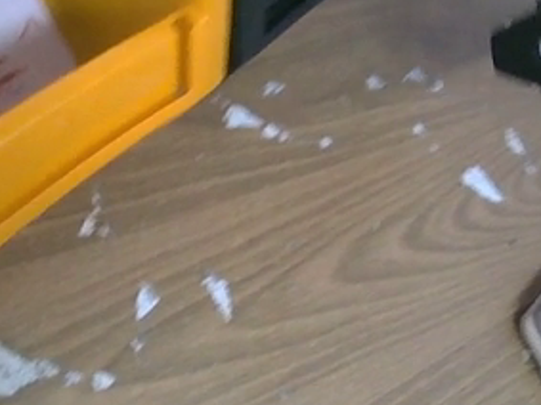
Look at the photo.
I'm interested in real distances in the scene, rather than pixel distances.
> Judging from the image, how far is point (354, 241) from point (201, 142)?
approximately 6.5 cm
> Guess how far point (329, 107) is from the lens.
approximately 26.9 cm
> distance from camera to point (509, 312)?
approximately 29.7 cm
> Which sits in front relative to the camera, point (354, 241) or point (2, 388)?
point (2, 388)
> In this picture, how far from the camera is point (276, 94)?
approximately 25.6 cm
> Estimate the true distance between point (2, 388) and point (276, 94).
approximately 13.1 cm
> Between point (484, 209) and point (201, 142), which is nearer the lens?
point (201, 142)
